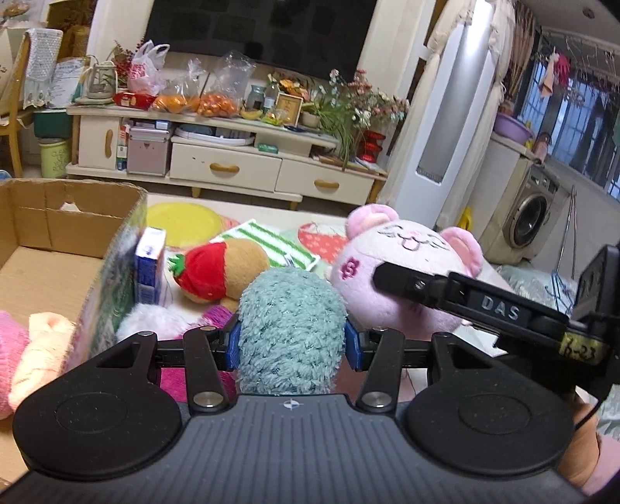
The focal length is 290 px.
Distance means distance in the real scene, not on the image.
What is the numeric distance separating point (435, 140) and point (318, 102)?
2.127ft

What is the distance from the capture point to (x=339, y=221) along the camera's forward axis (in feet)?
1.80

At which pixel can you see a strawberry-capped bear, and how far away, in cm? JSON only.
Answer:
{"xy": [221, 271], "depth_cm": 27.4}

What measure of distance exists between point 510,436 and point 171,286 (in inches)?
12.51

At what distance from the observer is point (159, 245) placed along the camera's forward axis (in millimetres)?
244

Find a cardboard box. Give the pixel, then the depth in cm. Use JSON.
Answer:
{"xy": [66, 217], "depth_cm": 25.0}

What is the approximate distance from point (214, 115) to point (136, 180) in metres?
0.49

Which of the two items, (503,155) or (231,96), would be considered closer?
(231,96)

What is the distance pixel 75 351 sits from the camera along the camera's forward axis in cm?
10.6

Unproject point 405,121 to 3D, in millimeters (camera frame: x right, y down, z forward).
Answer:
(594, -682, 1377)

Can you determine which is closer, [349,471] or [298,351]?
[349,471]

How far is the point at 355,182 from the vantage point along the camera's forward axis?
4.750 ft

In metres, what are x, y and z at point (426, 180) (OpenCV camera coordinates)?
(0.702, -0.361, 1.408)

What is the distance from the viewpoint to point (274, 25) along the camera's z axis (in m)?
1.12

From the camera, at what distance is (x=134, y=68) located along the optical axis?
94.7 centimetres

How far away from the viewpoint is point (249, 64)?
1101 mm

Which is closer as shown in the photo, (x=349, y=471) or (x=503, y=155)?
(x=349, y=471)

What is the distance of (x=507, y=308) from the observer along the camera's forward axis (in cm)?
10.8

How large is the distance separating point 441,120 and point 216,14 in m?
1.25
